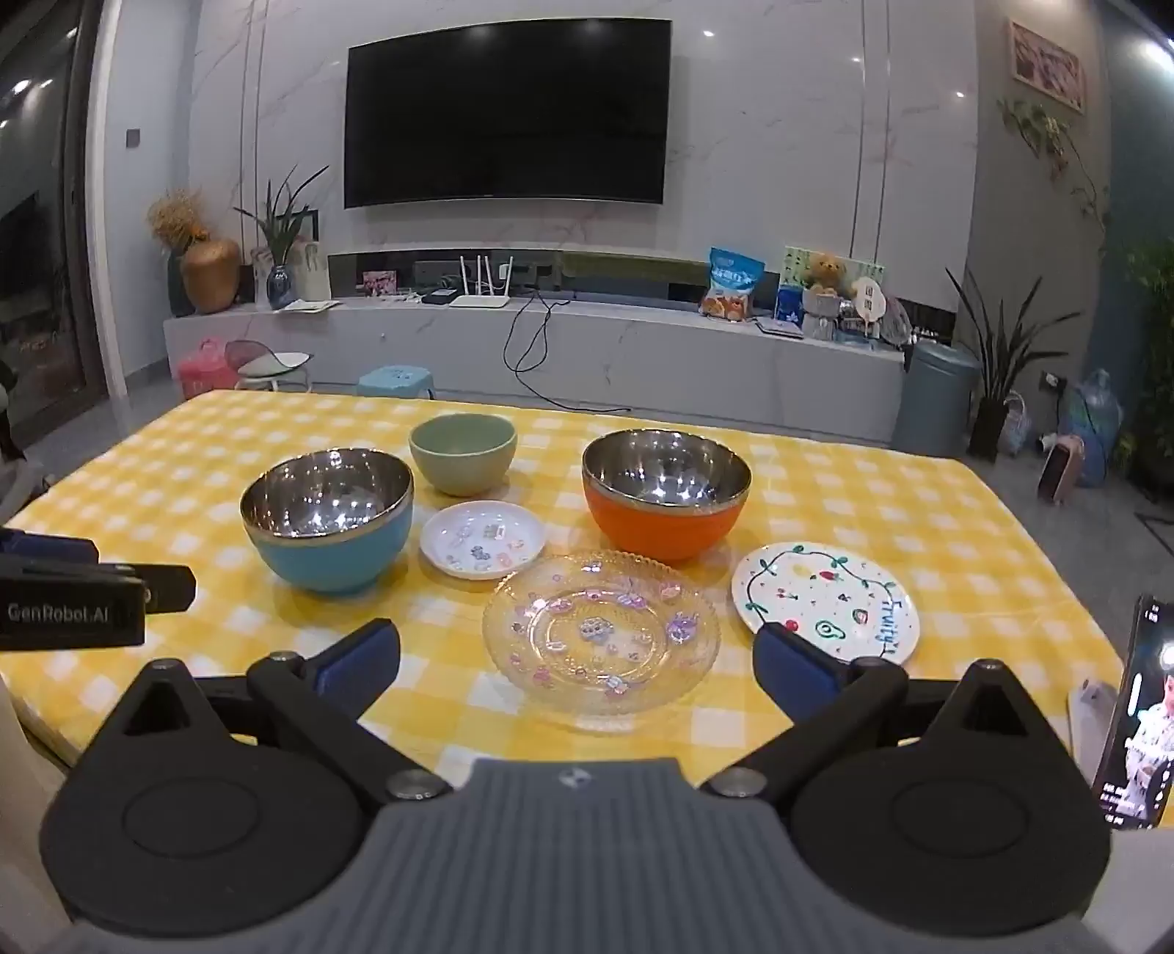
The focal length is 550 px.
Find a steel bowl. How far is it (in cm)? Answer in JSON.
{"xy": [360, 498], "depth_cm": 37.4}
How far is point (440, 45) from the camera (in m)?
1.36
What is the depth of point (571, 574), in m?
0.37
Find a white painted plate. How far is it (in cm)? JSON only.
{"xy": [478, 538], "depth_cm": 40.7}
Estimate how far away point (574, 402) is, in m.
1.76
